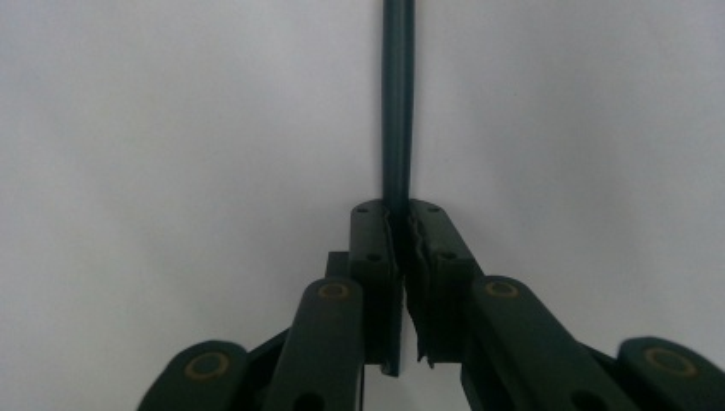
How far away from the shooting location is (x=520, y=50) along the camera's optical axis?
0.09 meters

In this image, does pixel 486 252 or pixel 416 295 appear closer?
pixel 416 295

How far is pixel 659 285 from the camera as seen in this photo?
0.11 m

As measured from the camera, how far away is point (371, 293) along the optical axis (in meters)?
0.07

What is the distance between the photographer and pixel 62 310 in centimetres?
11.5

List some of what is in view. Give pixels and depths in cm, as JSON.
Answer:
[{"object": "pen", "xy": [397, 103], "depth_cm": 9.2}]

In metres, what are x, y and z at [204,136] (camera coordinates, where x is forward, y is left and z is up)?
(0.099, 0.042, 0.019)

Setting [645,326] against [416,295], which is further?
[645,326]

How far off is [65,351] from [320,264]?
9.0 centimetres

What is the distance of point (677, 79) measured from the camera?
0.299 ft

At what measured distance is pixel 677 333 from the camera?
0.362 ft

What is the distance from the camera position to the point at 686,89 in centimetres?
9.2

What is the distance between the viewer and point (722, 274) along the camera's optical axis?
0.344 feet

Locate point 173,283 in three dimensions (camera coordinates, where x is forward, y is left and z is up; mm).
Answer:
(111, 56, -23)

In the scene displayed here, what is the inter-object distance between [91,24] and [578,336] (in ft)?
0.52

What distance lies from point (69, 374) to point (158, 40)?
0.11 meters

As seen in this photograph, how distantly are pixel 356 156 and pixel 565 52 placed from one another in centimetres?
5.8
